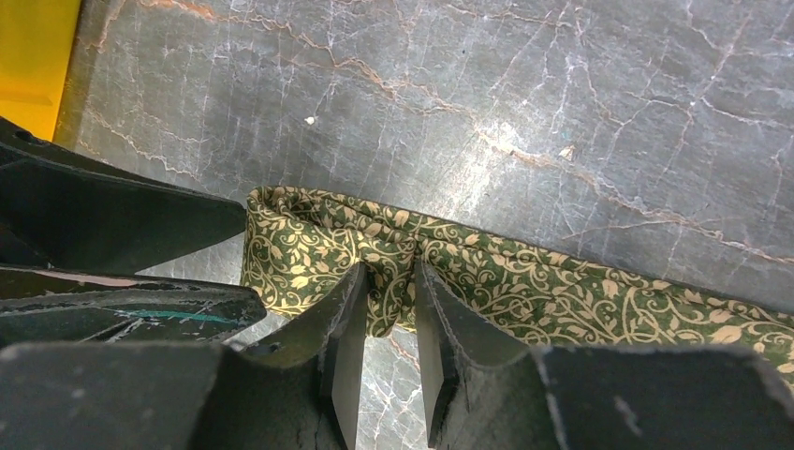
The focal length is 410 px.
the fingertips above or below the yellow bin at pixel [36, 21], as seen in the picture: below
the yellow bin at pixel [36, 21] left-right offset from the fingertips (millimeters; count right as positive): -208
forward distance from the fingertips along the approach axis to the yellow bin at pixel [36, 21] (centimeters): 16.1
